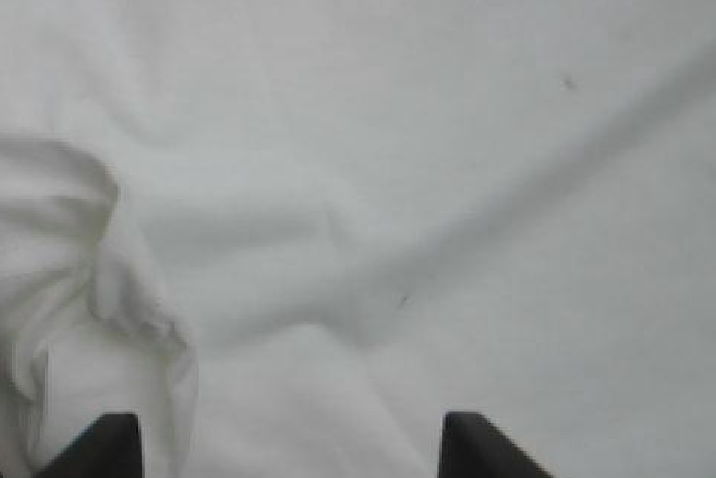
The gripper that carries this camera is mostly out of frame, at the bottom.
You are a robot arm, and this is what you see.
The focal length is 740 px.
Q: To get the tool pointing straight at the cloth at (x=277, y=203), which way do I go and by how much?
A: 4 millimeters to the left, 17 millimeters up
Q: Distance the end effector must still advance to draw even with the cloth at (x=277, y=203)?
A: 97 millimeters
